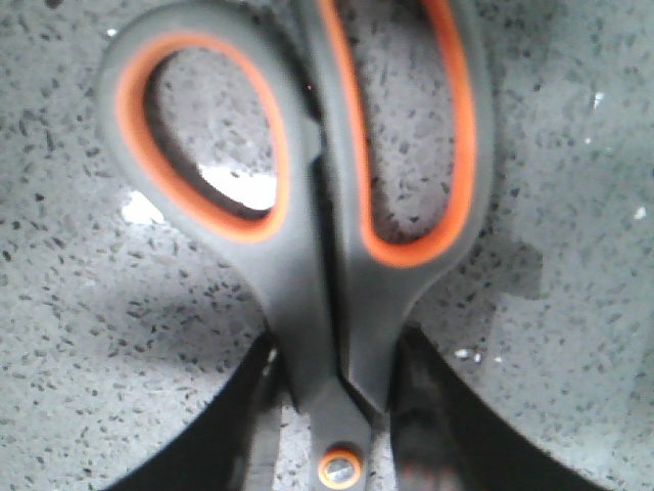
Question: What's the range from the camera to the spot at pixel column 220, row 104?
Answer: 109 millimeters

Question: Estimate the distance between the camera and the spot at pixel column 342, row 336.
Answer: 108 millimeters

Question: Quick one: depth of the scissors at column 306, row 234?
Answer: 102 millimeters

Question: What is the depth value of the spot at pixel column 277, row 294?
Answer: 105 millimeters

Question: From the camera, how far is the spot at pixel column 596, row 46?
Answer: 108 millimeters

